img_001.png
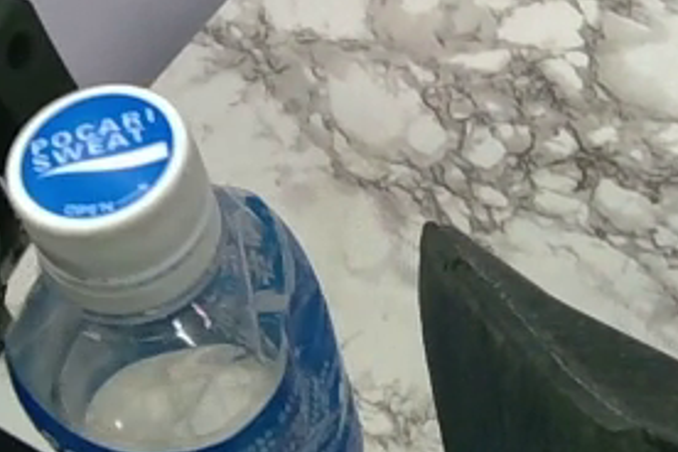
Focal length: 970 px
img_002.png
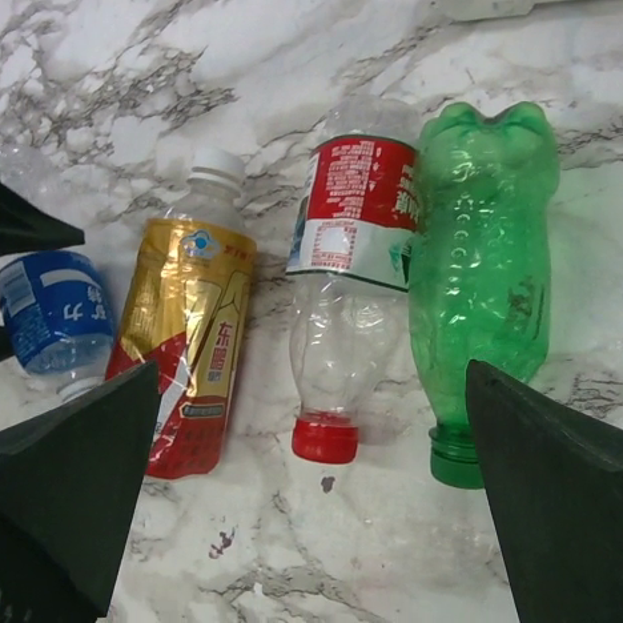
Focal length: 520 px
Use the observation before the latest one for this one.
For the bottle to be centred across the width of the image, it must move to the right.
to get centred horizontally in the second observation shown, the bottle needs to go left.
